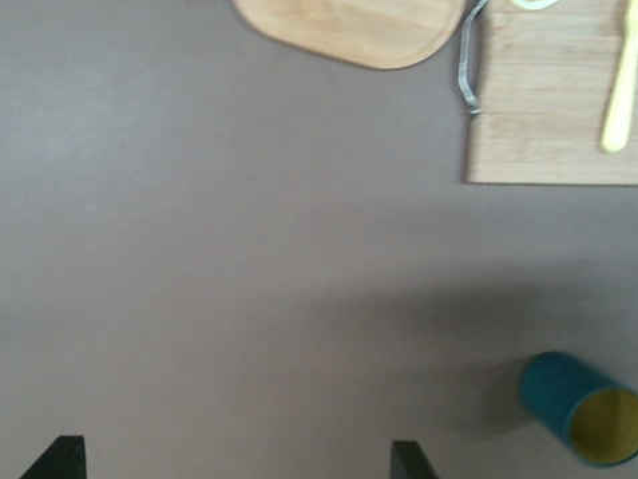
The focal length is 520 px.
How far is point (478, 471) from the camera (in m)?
0.58
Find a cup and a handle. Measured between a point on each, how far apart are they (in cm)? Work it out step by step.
Cup: pixel (605, 420), depth: about 50.9 cm
Handle: pixel (619, 115), depth: about 48.6 cm
Difference in the image plane: about 29.5 cm
Depth difference = 50.9 - 48.6 = 2.3 cm
Distance = sqrt(difference in the image plane^2 + depth difference^2) = sqrt(29.5^2 + 2.3^2) = 29.6 cm
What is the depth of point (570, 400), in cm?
47.7
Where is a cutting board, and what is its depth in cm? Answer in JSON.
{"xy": [549, 64], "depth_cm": 48.1}
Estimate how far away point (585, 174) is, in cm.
50.3
